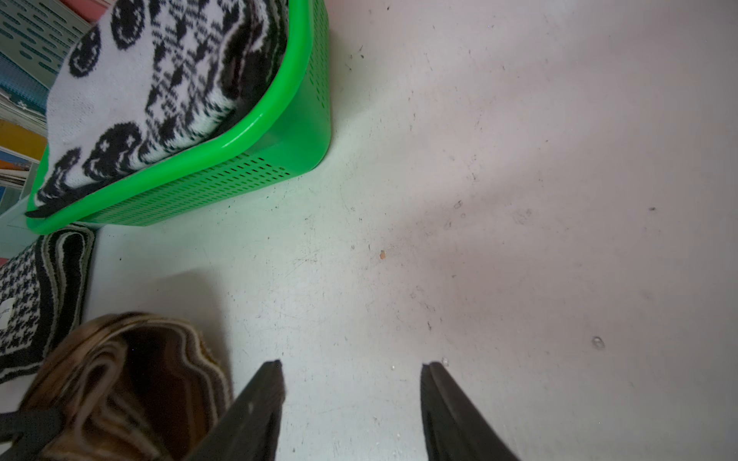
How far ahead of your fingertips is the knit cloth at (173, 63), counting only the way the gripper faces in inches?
7.0
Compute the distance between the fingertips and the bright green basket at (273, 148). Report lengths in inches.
6.0
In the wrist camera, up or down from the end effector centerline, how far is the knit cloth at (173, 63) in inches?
4.2 up
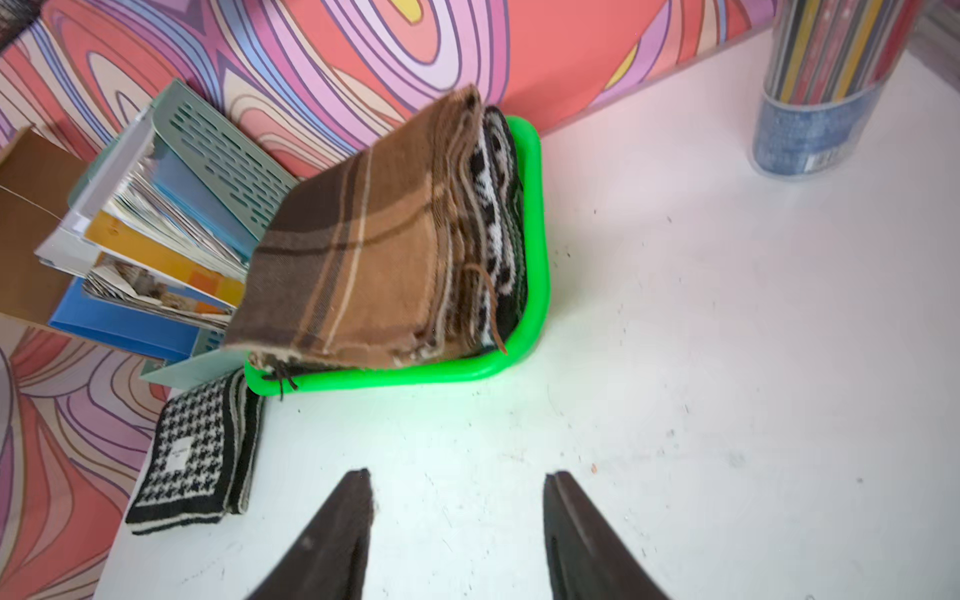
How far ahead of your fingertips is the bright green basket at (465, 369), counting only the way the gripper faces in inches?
5.7
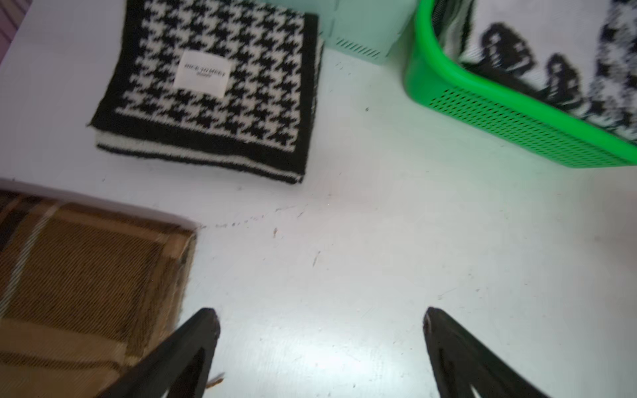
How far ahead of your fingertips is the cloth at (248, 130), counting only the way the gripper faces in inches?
6.8
